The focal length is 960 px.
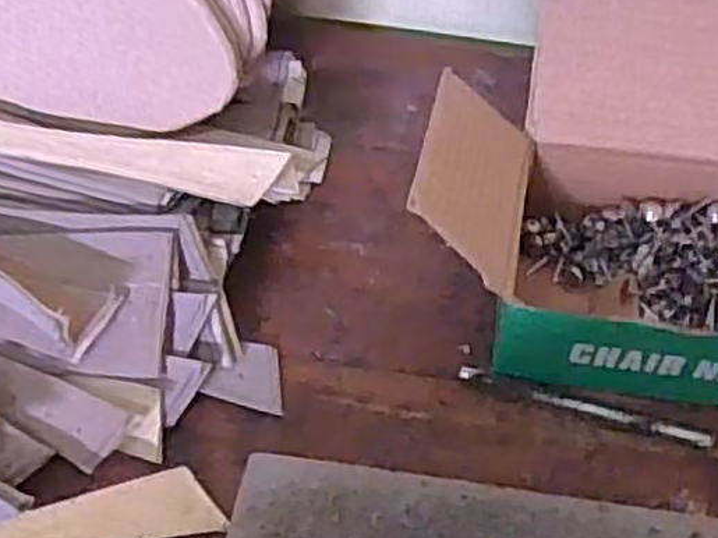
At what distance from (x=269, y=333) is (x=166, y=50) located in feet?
0.340

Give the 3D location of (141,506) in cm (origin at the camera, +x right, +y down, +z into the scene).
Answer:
(-6.6, 7.3, 29.6)

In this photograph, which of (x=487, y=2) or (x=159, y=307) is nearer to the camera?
(x=159, y=307)

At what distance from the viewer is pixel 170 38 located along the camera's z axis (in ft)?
1.089

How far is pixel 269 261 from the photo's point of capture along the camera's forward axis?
36.2 centimetres

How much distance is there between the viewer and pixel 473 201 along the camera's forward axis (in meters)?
0.296

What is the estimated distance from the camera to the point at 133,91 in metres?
0.354

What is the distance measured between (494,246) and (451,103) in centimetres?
4.7

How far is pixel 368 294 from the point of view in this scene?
353 millimetres

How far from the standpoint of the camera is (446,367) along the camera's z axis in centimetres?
33.4

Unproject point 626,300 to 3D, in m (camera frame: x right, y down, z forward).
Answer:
(0.093, 0.011, 0.330)

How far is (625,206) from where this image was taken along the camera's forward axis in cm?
34.8

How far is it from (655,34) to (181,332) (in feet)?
0.611

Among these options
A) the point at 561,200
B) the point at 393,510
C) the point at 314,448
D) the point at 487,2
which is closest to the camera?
the point at 393,510

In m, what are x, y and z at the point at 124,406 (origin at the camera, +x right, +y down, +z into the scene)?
(-0.076, 0.045, 0.316)

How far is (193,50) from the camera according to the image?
331 mm

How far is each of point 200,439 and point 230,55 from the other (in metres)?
0.129

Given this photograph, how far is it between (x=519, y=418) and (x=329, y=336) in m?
0.073

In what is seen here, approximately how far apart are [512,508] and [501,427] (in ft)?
0.129

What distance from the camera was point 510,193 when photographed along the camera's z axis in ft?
1.020

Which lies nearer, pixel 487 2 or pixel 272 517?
pixel 272 517

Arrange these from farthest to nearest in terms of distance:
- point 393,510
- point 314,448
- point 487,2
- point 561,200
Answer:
point 487,2 → point 561,200 → point 314,448 → point 393,510

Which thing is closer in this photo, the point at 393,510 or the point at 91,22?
the point at 393,510
